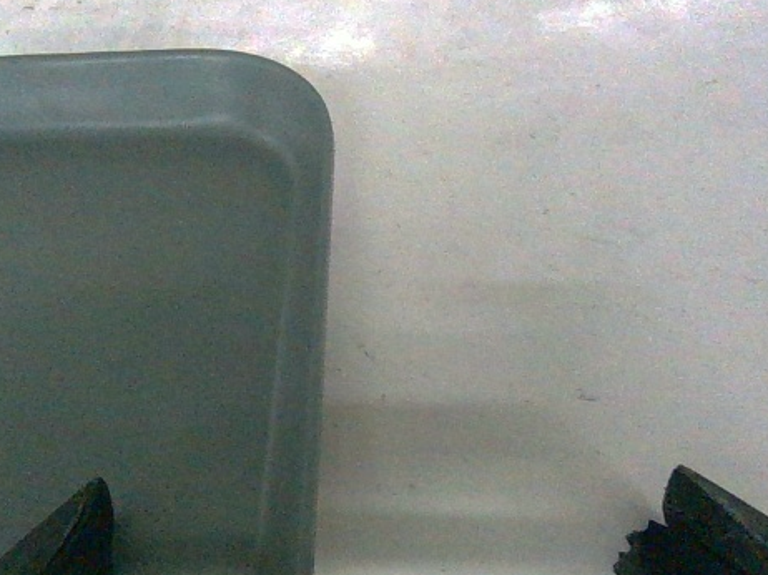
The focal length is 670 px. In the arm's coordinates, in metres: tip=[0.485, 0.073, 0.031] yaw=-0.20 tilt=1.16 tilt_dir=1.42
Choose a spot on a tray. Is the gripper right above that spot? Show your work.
Tray: pixel (52, 263)
Going straight down, the gripper lands at: (380, 514)
Error right in the picture ≈ -0.066 m
Error up in the picture ≈ 0.052 m
Picture right, in the arm's axes = (cos(yaw), sin(yaw)) = (cos(-0.20), sin(-0.20)) = (0.980, -0.199)
Picture up, in the arm's axes = (-sin(yaw), cos(yaw)) = (0.199, 0.980)
Move = error right × picture right + error up × picture up = -0.066 × (0.980, -0.199) + 0.052 × (0.199, 0.980) = (-0.054, 0.064) m
New position = tip + move = (0.485, 0.073) + (-0.054, 0.064) = (0.431, 0.137) m
Distance to move = √((-0.054)² + 0.064²) = 0.084 m
Lined up (within 0.02 m)? 0.084 ≥ 0.02, so no
